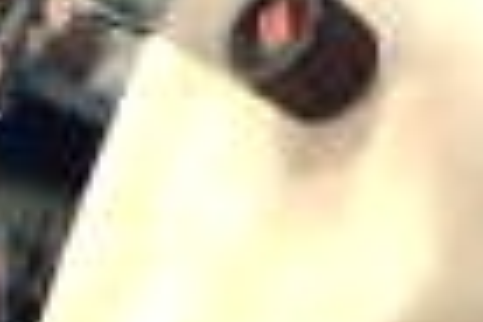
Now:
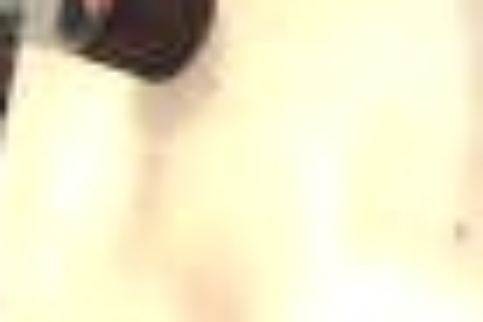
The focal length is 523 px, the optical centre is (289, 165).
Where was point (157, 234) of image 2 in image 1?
[276, 261]
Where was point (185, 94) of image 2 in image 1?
[329, 141]
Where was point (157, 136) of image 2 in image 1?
[291, 172]
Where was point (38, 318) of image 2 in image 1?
[125, 305]
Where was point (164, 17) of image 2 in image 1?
[335, 72]
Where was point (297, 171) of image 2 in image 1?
[430, 241]
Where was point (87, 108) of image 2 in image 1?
[216, 125]
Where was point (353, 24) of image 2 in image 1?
out of view
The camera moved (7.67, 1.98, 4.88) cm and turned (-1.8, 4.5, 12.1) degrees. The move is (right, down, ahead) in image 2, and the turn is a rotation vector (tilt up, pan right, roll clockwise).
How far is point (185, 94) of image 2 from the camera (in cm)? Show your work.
Match in image 1: (329, 141)
Lens distortion: small
With the camera's turn undone = (329, 141) rotated by (1.8, -4.5, -12.1) degrees = (281, 121)
Disparity in x = 281 − 185 = 96 px
Pixels from centre = 281 − 289 = -8 px
Depth = (focal length × move right − pixels from centre × move ahead) ÷ disparity = (523 × 7.67 − (-8) × 4.88) ÷ 96 = (4011.41 − (-39.04)) ÷ 96 = 4050.45 ÷ 96 = 42.2 cm
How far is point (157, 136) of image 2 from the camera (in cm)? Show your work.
Match in image 1: (291, 172)
Lens distortion: small
With the camera's turn undone = (291, 172) rotated by (1.8, -4.5, -12.1) degrees = (250, 159)
Disparity in x = 250 − 157 = 93 px
Pixels from centre = 250 − 289 = -39 px
Depth = (focal length × move right − pixels from centre × move ahead) ÷ disparity = (523 × 7.67 − (-39) × 4.88) ÷ 93 = (4011.41 − (-190.32)) ÷ 93 = 4201.73 ÷ 93 = 45.2 cm
